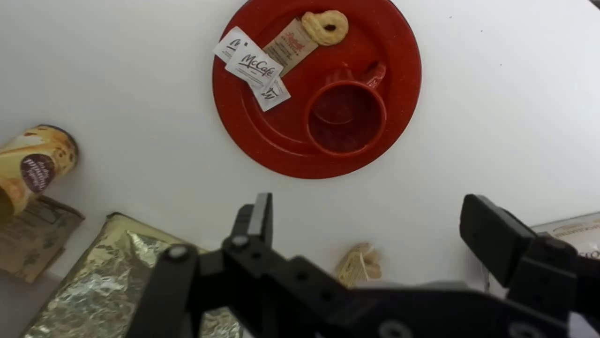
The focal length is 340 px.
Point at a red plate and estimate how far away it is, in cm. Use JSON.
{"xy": [267, 133], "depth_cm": 48.3}
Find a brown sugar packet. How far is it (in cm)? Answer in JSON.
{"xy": [38, 229], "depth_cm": 49.9}
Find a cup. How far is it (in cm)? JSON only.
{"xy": [344, 109], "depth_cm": 46.1}
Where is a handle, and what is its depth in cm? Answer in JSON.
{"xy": [371, 78], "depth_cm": 39.2}
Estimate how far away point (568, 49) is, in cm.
41.7
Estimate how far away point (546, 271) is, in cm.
9.8
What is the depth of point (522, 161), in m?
0.49
